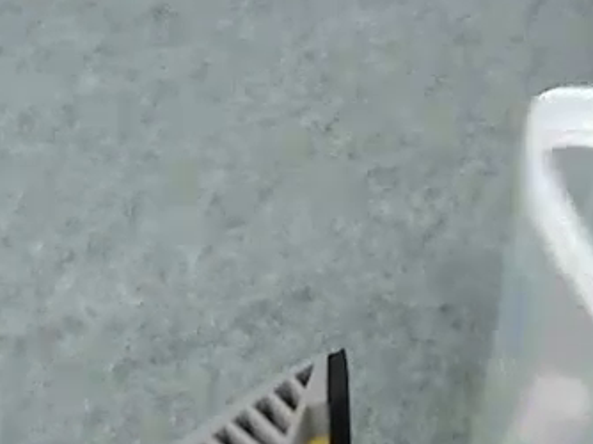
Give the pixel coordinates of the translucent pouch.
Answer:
[590,423]

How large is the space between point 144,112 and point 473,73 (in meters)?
0.190

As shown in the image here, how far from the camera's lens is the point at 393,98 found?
1.516 feet

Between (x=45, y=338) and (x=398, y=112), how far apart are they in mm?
220

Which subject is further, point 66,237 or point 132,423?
point 66,237

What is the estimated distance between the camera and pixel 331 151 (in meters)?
0.439

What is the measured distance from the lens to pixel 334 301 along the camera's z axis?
391 mm

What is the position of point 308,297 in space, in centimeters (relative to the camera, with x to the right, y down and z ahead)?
(0.6, 3.7, 39.1)

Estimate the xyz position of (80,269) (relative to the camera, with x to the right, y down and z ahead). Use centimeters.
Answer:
(-10.2, 2.2, 39.6)

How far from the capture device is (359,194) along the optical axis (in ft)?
1.395

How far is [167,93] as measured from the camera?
45.7cm

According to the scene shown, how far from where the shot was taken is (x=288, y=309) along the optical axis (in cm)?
38.7

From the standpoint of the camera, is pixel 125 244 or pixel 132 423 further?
pixel 125 244

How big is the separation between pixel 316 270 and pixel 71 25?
0.211 meters

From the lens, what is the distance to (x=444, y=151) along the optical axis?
442mm

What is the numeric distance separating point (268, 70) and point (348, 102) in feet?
0.165

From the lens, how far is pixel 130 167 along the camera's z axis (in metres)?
0.429
